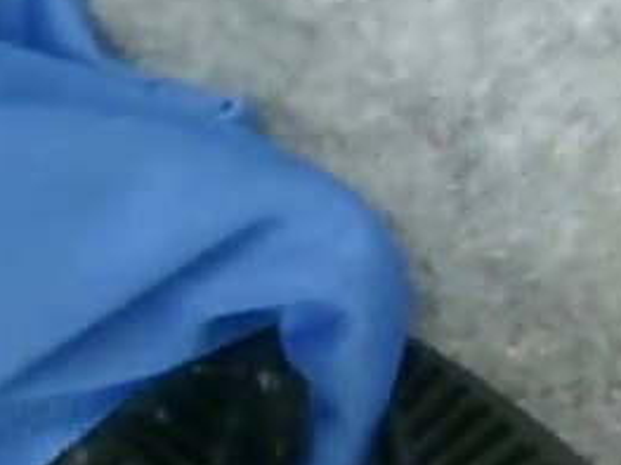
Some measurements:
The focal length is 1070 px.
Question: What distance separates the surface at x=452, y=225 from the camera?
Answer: 11.4 cm, roughly.

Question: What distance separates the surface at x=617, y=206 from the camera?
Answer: 11.2 cm, roughly.

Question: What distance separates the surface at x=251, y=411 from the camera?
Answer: 11.3 cm, roughly.

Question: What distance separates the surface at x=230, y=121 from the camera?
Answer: 10.7 cm, roughly.

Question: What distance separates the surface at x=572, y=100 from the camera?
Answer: 10.8 cm, roughly.

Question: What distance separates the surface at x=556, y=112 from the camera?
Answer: 10.8 cm, roughly.

